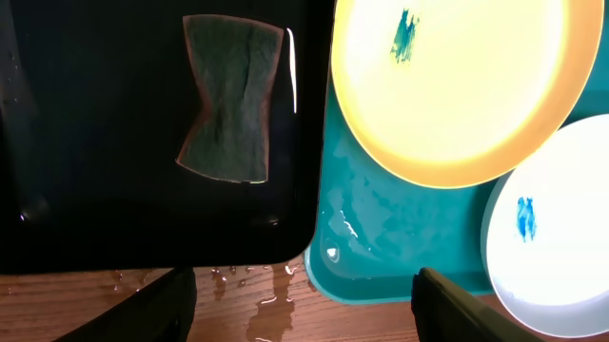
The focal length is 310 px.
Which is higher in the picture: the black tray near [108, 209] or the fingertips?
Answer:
The black tray near [108, 209]
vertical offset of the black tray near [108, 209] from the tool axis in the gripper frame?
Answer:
1.5 inches down
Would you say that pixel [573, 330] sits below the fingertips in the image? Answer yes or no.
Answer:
Yes
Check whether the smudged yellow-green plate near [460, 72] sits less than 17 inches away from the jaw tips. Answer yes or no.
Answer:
Yes
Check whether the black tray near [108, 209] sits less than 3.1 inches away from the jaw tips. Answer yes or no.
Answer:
No
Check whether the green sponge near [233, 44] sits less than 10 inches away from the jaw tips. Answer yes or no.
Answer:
Yes
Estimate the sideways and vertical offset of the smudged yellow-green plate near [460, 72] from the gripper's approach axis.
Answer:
4.3 inches to the right / 1.6 inches up
